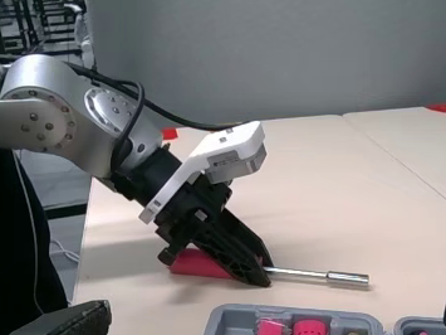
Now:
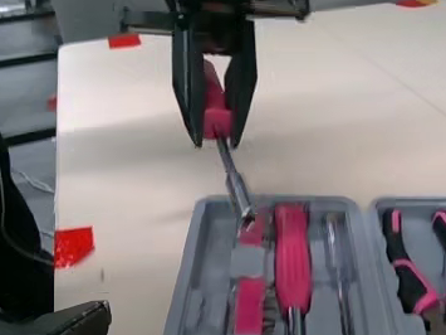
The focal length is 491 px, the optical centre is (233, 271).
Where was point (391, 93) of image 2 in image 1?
[422, 200]
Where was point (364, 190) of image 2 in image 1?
[390, 308]
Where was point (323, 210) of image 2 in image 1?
[345, 328]
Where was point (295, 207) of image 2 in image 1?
[315, 322]
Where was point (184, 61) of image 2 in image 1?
moved
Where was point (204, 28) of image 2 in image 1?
moved
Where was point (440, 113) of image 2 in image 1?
out of view
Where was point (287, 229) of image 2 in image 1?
out of view
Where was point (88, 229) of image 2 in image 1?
hidden
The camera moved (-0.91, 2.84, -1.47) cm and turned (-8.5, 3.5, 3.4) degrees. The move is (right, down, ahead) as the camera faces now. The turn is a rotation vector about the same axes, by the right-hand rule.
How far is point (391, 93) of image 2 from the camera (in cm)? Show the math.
Match in image 1: (422, 200)
Lens distortion: small
Corrected for the turn = (422, 200) rotated by (8.5, -3.5, -3.4) degrees = (387, 115)
Parallax in y = 115 - 93 = 22 px
Pixels from centre = 115 - 271 = -156 px
Depth = (focal length × move down - pixels from centre × move ahead) / parallax = (491 × 2.84 - (-156) × (-1.47)) / 22 = (1394.44 - 229.32) / 22 = 1165.12 / 22 = 53.0 cm
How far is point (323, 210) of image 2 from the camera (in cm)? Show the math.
Match in image 1: (345, 328)
Lens distortion: small
Corrected for the turn = (345, 328) rotated by (8.5, -3.5, -3.4) degrees = (314, 249)
Parallax in y = 249 - 210 = 39 px
Pixels from centre = 249 - 271 = -22 px
Depth = (focal length × move down - pixels from centre × move ahead) / parallax = (491 × 2.84 - (-22) × (-1.47)) / 39 = (1394.44 - 32.34) / 39 = 1362.1 / 39 = 34.9 cm
